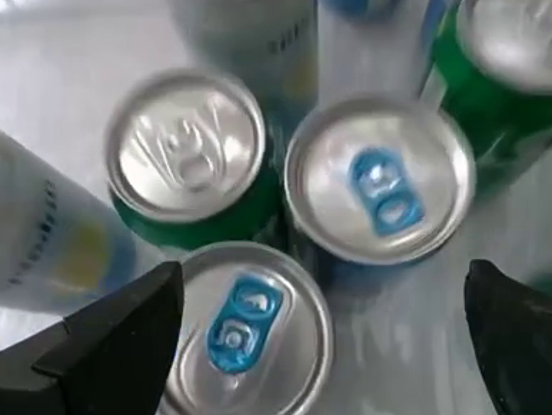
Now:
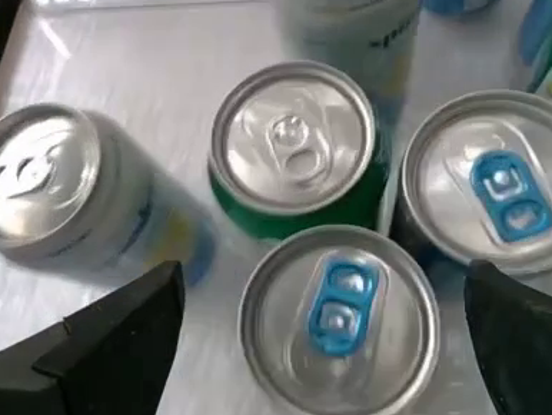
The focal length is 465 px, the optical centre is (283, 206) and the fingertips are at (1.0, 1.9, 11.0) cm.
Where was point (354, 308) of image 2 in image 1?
[252, 325]
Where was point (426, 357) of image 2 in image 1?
[321, 367]
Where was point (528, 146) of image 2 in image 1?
[398, 145]
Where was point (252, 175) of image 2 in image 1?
[147, 184]
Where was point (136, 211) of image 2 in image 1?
[37, 226]
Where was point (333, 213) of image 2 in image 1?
[230, 217]
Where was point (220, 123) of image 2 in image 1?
[111, 134]
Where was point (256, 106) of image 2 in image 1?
[148, 115]
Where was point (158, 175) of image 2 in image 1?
[58, 187]
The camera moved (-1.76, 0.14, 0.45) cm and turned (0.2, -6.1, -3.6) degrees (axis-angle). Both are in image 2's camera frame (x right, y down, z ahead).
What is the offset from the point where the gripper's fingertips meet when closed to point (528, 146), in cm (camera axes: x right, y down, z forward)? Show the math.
Match in image 1: (398, 145)
Lens distortion: small
With the camera's turn undone = (398, 145) rotated by (-0.2, 6.1, 3.6) degrees = (456, 154)
Shift in x = 456 - 528 = -72 px
Pixels from centre = 456 - 283 = 173 px
Depth = (focal length × move right - pixels from centre × move ahead) / shift = (465 × (-1.76) - 173 × 0.45) / (-72) = (-818.4 - 77.85) / (-72) = -896.25 / (-72) = 12.4 cm
Right of the camera = (x - centre x) × depth / focal length = (528 - 283) × 12.4 / 465 = 6.5 cm
Down from the camera = (y - centre y) × depth / focal length = (146 - 206) × 12.4 / 465 = -1.6 cm
Offset = (right, down, depth) - fingertips = (6.5, -1.6, 12.4) - (1.0, 1.9, 11.0) = (5.5, -3.5, 1.4) cm
If I closed now, would that point be between the fingertips? no
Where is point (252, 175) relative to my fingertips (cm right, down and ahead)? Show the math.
Match in image 1: (147, 184)
Lens distortion: small
With the camera's turn undone = (147, 184) rotated by (-0.2, 6.1, 3.6) degrees = (201, 179)
Shift in x = 201 - 252 = -51 px
Pixels from centre = 201 - 283 = -82 px
Depth = (focal length × move right - pixels from centre × move ahead) / shift = (465 × (-1.76) - (-82) × 0.45) / (-51) = (-818.4 - (-36.9)) / (-51) = -781.5 / (-51) = 15.3 cm
Right of the camera = (x - centre x) × depth / focal length = (252 - 283) × 15.3 / 465 = -1.0 cm
Down from the camera = (y - centre y) × depth / focal length = (175 - 206) × 15.3 / 465 = -1.0 cm
Offset = (right, down, depth) - fingertips = (-1.0, -1.0, 15.3) - (1.0, 1.9, 11.0) = (-2.0, -2.9, 4.3) cm
If I closed now, would that point be between the fingertips? no
